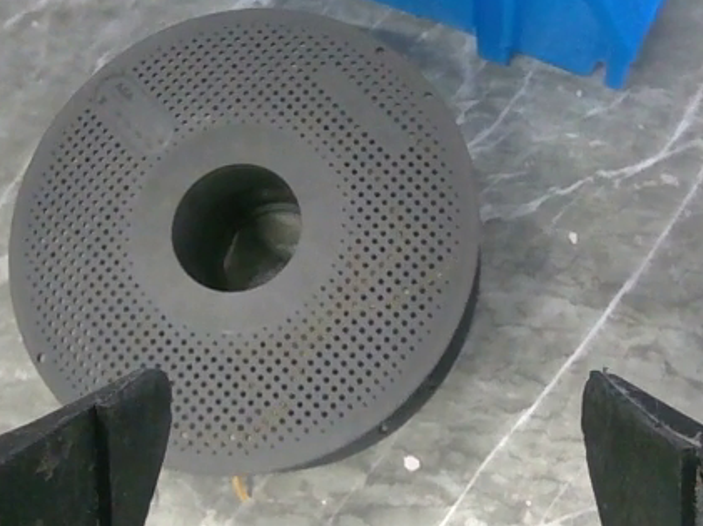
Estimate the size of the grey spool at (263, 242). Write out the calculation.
Physical size ≈ 19.8 cm
Opposite edges: (12, 242), (480, 242)
Apparent size = 480 - 12 = 468 px
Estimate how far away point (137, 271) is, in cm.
29.7
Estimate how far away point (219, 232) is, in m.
0.35
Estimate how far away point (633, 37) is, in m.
0.30
